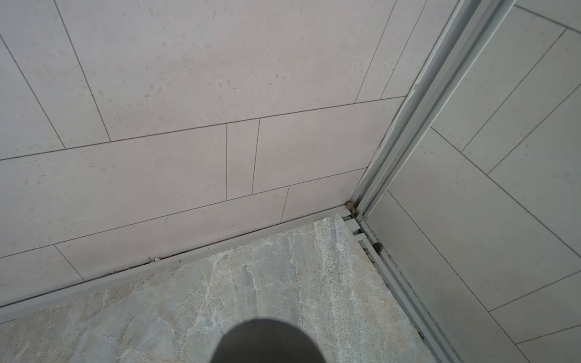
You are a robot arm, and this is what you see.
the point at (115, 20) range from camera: 17 cm
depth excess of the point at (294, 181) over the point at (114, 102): 19 cm
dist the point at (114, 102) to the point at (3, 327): 31 cm
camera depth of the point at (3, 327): 27 cm
